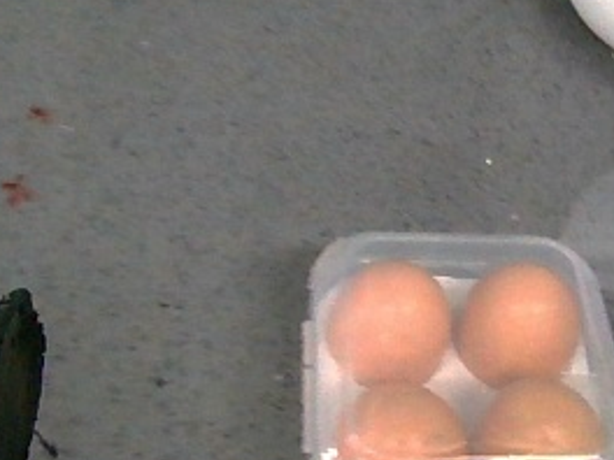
I'm checking: point [570, 338] further than 5 inches from the camera? (yes/no) -> Yes.
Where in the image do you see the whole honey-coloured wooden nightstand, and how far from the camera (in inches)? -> No whole honey-coloured wooden nightstand in view, so I can't say.
farther from camera: point [87, 24] or point [457, 345]? Answer in a sentence. -> Point [87, 24] is farther.
